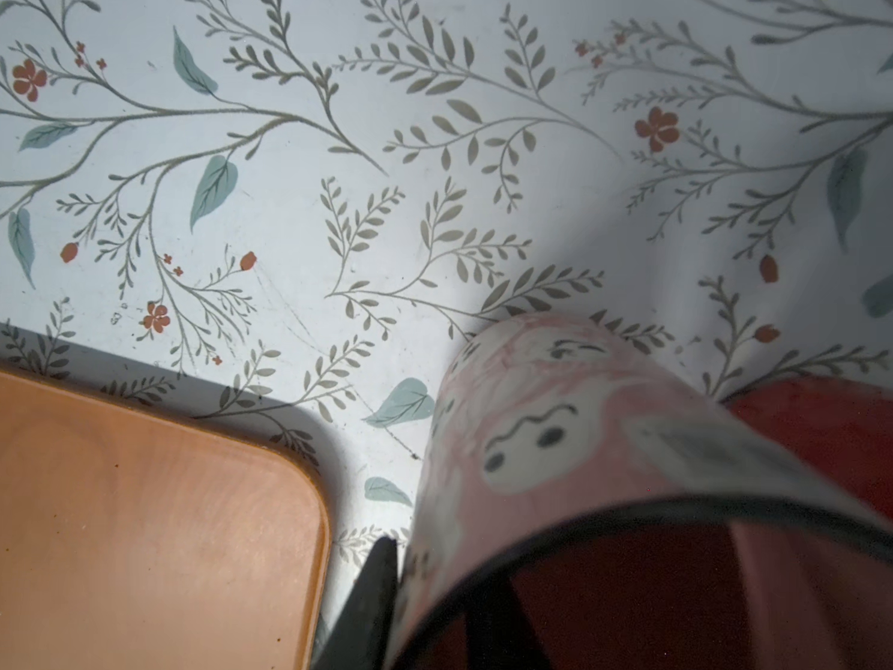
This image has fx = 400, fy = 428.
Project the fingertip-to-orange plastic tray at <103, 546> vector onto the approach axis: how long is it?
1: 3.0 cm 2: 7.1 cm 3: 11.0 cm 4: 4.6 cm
2
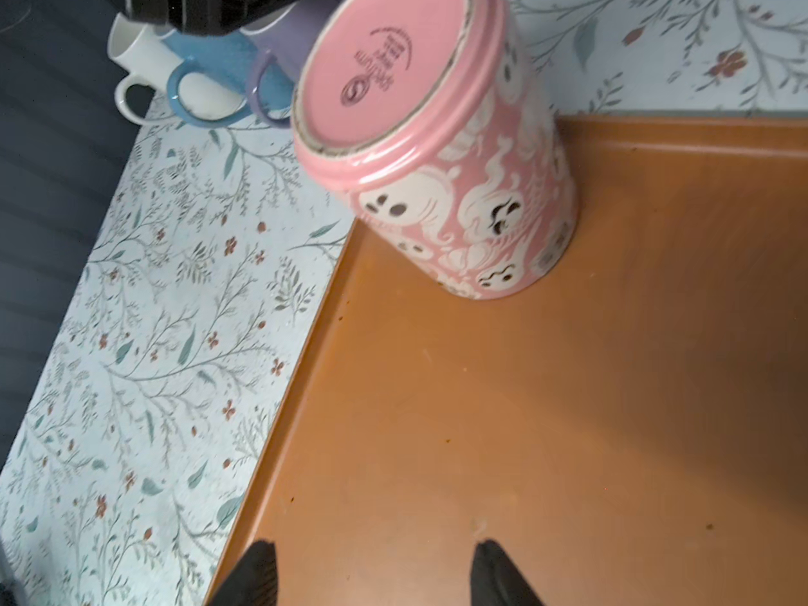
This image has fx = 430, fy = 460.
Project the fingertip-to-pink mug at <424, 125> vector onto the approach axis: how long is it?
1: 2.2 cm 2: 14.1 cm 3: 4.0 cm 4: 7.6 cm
4
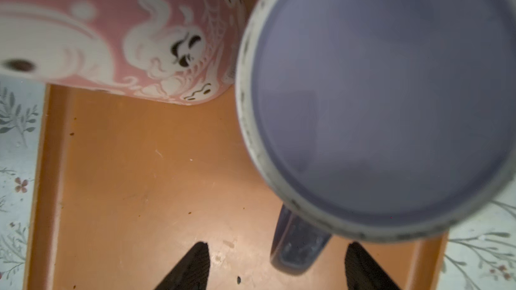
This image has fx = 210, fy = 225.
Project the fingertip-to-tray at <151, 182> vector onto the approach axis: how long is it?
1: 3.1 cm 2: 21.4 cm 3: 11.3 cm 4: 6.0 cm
4
